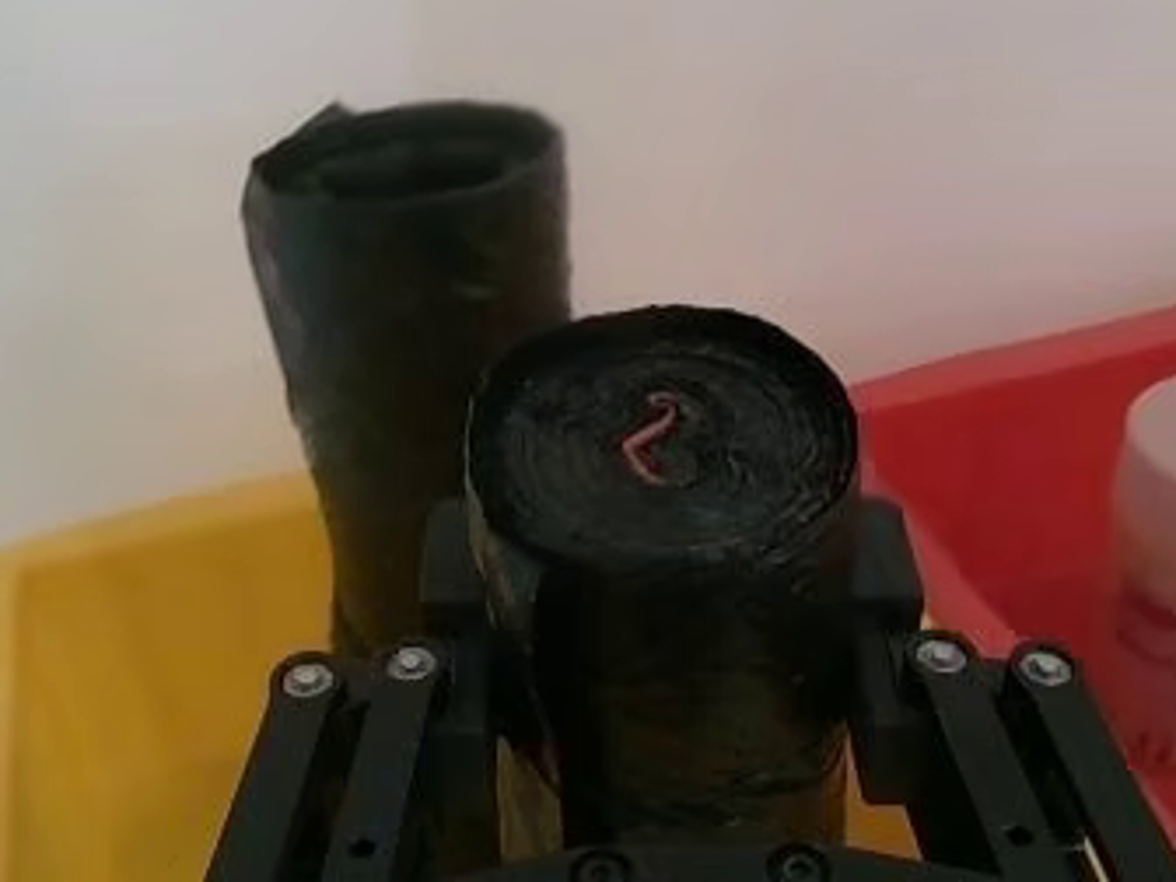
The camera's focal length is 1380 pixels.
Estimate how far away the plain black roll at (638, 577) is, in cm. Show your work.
Actual size ≈ 4.0 cm
Endpoints: (484, 577), (848, 577)
Size in the image = 848 − 484 = 364 px
Distance = focal length × actual size ÷ size in the image = 1380 × 4.0 ÷ 364 = 15.2 cm
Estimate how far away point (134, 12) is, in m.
0.304
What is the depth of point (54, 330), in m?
0.343
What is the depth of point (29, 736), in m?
0.275
